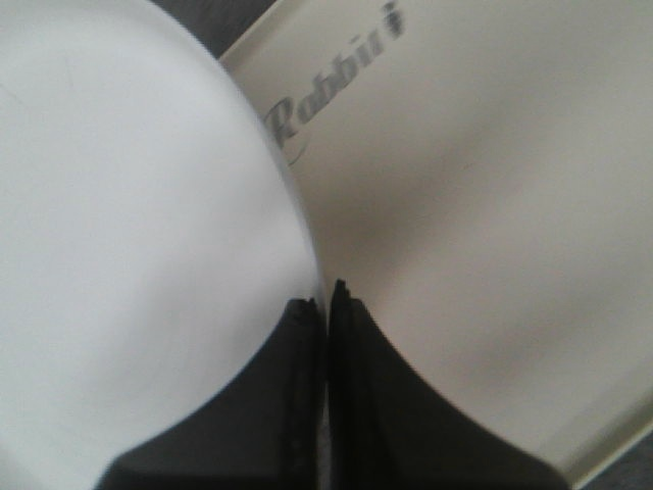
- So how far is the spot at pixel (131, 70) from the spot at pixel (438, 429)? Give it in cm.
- approximately 14.5 cm
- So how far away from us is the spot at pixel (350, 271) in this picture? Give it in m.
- approximately 0.247 m
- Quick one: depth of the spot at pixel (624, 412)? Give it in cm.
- approximately 20.8 cm
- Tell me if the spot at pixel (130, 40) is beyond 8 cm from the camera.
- yes
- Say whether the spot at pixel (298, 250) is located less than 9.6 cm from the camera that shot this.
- no
